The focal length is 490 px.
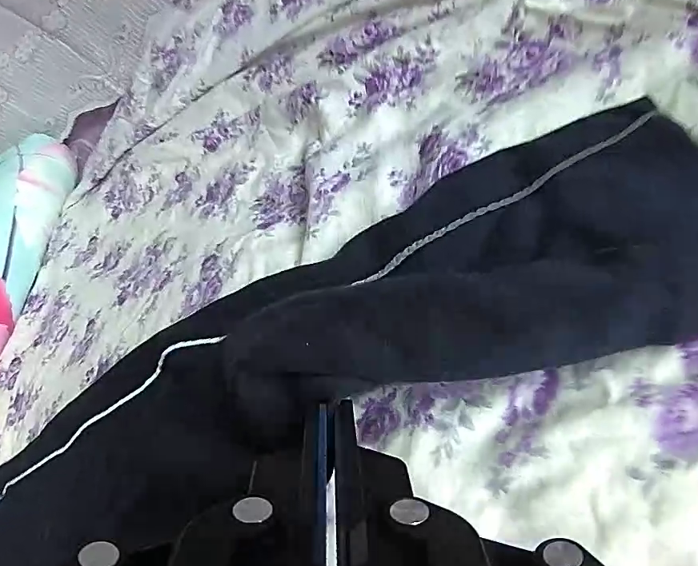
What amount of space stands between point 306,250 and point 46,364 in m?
0.308

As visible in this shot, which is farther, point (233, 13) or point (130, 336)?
point (233, 13)

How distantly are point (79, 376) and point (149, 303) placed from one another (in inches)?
3.57

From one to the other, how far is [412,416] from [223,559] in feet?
0.355

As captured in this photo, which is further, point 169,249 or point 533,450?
point 169,249

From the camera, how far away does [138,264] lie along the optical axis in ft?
1.281

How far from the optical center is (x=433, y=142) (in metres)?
0.240

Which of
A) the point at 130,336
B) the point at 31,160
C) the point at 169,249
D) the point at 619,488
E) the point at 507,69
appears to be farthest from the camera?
the point at 31,160

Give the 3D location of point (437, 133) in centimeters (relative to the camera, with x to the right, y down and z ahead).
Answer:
(4.5, -7.6, 24.2)

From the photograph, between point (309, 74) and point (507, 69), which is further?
point (309, 74)

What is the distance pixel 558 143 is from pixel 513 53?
96mm

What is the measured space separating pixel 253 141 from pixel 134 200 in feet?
0.592

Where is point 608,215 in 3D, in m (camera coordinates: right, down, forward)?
(0.086, -0.023, 0.147)

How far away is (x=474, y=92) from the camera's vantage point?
24.5cm

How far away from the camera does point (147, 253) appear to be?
389 millimetres

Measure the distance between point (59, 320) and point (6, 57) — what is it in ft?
1.301

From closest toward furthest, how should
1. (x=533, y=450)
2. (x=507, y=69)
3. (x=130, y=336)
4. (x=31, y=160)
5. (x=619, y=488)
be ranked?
(x=619, y=488) → (x=533, y=450) → (x=507, y=69) → (x=130, y=336) → (x=31, y=160)

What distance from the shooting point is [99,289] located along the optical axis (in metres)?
0.409

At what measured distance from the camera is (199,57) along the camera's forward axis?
0.414 meters

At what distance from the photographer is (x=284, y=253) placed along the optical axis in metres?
0.264

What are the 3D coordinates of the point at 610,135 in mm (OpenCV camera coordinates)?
(103, -58, 169)

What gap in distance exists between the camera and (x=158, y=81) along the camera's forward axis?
0.460m

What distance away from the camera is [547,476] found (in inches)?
5.13
